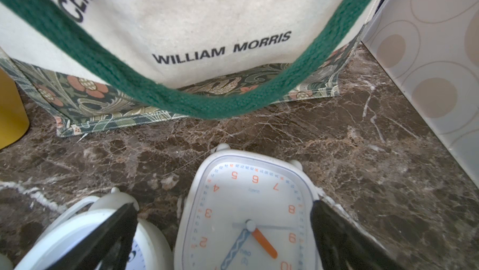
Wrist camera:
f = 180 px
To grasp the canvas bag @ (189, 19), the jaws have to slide left.
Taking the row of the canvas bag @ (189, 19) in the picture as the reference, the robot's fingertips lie below it.
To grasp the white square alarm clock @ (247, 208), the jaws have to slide right.
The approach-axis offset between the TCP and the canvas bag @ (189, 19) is 4.8 centimeters.
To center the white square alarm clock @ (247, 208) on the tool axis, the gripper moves 1.7 centimeters right and 2.5 centimeters down.
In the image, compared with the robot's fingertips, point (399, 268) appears lower.
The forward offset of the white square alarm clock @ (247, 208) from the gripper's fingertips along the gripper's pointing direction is 2.1 centimeters.
